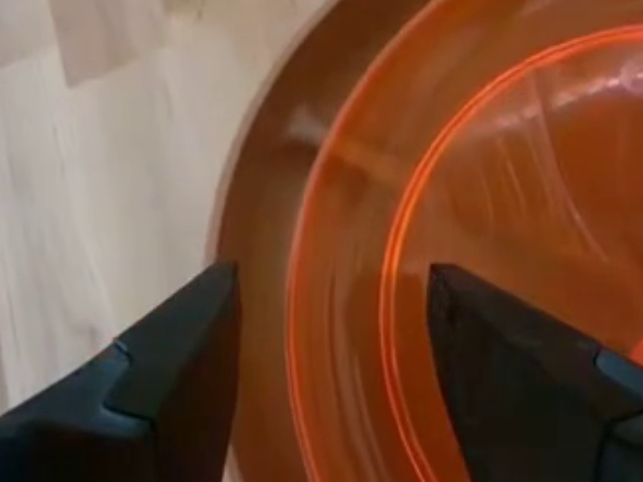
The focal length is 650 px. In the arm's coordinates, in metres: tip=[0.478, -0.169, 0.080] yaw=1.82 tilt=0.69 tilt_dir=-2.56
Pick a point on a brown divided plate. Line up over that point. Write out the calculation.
Brown divided plate: pixel (582, 110)
Spot straight below the gripper: (361, 306)
Error right in the image ≈ 0.048 m
Error up in the image ≈ 0.039 m
Image right, in the arm's axes = (cos(yaw), sin(yaw)) = (cos(1.82), sin(1.82)) = (-0.247, 0.969)
Image up, in the arm's axes = (-sin(yaw), cos(yaw)) = (-0.969, -0.247)
Move = error right · image right + error up · image up = 0.048 · (-0.247, 0.969) + 0.039 · (-0.969, -0.247) = (-0.050, 0.037) m
Goal = tip + move = (0.478, -0.169) + (-0.050, 0.037) = (0.428, -0.132) m
Length of the move = √((-0.050)² + 0.037²) = 0.062 m
Lined up to begin with (within 0.02 m)? 0.062 ≥ 0.02, so no
